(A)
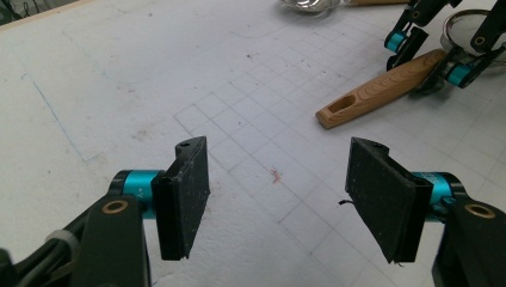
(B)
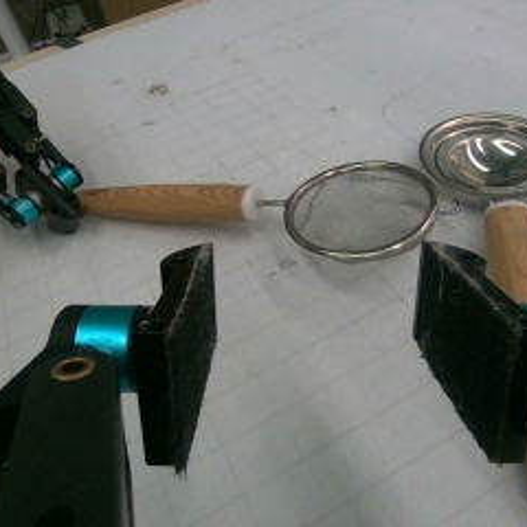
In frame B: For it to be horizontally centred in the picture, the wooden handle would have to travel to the right.
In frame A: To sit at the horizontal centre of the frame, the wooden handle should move left.
